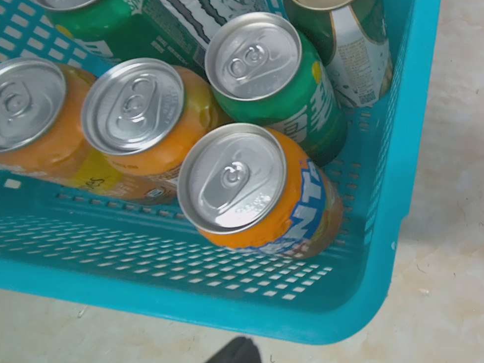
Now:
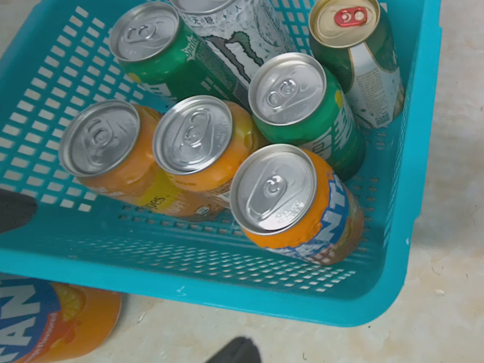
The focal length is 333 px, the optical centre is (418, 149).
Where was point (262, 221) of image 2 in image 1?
[218, 217]
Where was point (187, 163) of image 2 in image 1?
[126, 141]
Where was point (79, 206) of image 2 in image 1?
[5, 182]
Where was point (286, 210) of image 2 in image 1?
[248, 204]
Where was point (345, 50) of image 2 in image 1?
[325, 14]
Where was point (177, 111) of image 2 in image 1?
[114, 76]
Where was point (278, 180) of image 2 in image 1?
[239, 167]
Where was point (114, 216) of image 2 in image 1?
[50, 194]
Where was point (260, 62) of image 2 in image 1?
[222, 22]
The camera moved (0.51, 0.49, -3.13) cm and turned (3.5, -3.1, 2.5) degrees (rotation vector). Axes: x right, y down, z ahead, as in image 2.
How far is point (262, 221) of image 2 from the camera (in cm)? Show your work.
Same point in image 1: (218, 217)
Lens distortion: small, but non-square pixels can throw off triangulation
Depth ≈ 19.5 cm
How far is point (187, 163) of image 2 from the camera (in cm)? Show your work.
Same point in image 1: (126, 141)
Lens distortion: small
Corrected for the turn = (126, 141) rotated by (-3.5, 3.1, -2.5) degrees = (156, 173)
Disparity in x = 156 - 187 = -31 px
Pixels from centre = 156 - 418 = -262 px
Depth = (focal length × move right - pixels from centre × move ahead) / disparity = (333 × 0.51 - (-262) × (-3.13)) / (-31) = (169.83 - 820.06) / (-31) = -650.23 / (-31) = 21.0 cm
